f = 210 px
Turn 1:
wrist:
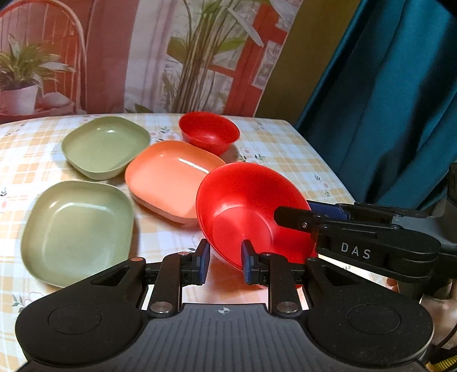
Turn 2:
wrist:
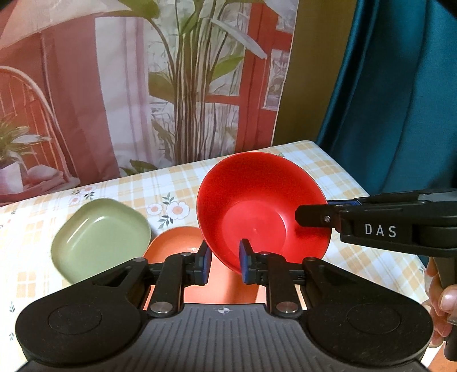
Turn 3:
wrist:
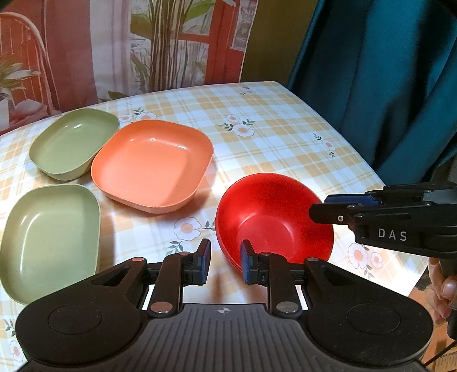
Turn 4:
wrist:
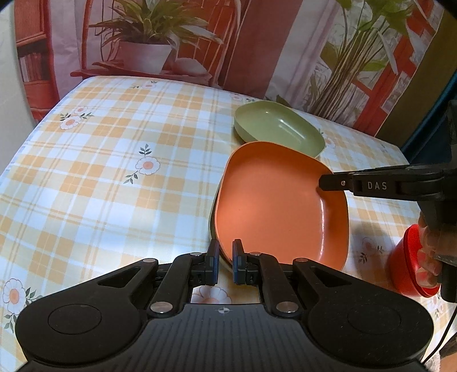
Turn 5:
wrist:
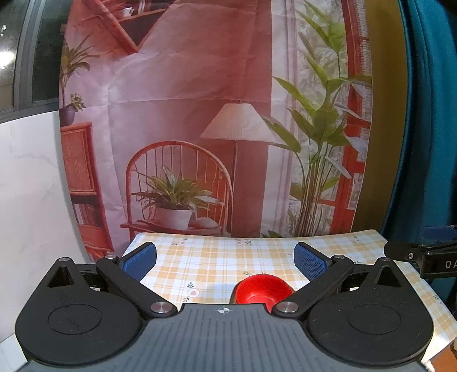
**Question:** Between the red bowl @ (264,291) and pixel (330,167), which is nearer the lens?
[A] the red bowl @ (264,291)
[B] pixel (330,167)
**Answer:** [A] the red bowl @ (264,291)

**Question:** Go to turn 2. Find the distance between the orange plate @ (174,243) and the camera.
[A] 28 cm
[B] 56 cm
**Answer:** [A] 28 cm

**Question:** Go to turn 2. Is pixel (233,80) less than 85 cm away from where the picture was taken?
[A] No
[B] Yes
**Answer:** [B] Yes

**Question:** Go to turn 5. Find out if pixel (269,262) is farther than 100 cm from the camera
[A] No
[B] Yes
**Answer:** [A] No

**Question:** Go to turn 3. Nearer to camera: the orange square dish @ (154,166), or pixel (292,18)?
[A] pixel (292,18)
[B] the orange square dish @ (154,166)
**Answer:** [B] the orange square dish @ (154,166)

